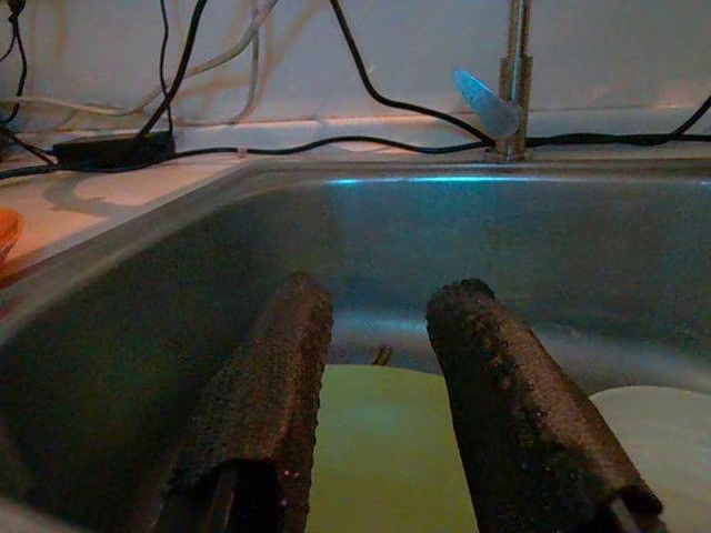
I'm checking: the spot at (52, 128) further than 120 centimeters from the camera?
no
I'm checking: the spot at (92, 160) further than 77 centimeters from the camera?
no
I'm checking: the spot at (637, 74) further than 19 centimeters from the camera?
yes
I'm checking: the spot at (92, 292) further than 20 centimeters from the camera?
yes
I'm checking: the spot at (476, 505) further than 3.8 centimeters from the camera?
yes
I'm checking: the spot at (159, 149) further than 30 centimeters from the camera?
yes
